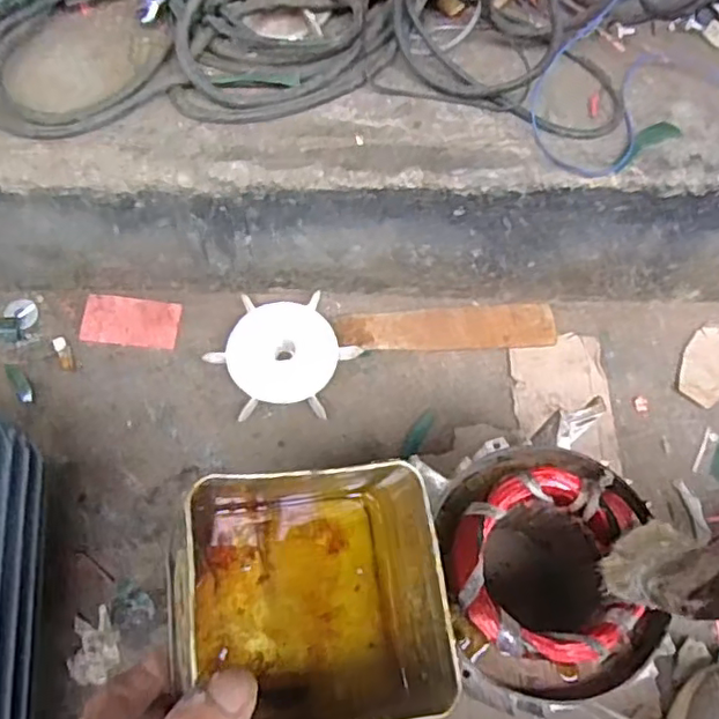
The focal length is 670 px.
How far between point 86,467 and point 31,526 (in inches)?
5.67

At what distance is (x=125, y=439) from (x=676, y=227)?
51.5 cm

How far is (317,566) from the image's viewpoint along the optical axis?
1.217ft

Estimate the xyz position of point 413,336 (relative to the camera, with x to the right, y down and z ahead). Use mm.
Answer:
(52, -22, 649)

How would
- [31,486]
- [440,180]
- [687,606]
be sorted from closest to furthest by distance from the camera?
1. [687,606]
2. [31,486]
3. [440,180]

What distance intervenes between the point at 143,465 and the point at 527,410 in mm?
351

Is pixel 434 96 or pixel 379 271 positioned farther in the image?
pixel 379 271

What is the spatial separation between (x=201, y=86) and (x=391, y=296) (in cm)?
25.7

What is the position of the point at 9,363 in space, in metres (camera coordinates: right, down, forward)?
(-0.324, 0.004, 0.620)

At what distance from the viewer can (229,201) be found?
52.9 centimetres

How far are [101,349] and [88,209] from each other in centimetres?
14.7

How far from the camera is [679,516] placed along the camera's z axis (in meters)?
0.587

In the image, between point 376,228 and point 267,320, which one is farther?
point 267,320

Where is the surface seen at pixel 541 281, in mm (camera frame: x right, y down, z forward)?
(173, -74, 635)

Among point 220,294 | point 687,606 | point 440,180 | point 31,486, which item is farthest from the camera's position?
point 220,294

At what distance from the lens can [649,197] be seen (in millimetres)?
536

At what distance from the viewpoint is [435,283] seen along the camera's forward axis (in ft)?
2.107

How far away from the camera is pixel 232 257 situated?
601 millimetres

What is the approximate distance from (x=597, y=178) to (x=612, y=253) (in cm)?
10.0

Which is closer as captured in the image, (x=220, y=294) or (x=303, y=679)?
(x=303, y=679)

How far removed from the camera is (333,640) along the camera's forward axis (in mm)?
359

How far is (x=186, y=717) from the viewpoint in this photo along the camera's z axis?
24.2 centimetres

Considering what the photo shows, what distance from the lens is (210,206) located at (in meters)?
0.533
